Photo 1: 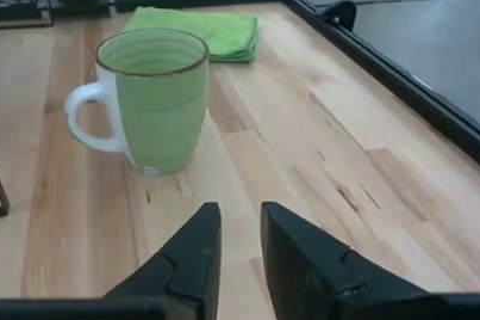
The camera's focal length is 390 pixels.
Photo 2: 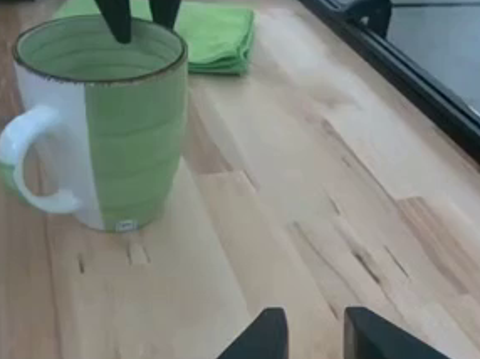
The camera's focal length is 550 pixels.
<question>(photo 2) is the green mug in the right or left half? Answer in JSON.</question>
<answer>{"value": "left"}</answer>
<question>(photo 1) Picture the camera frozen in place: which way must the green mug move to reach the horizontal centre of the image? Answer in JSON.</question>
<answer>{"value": "right"}</answer>
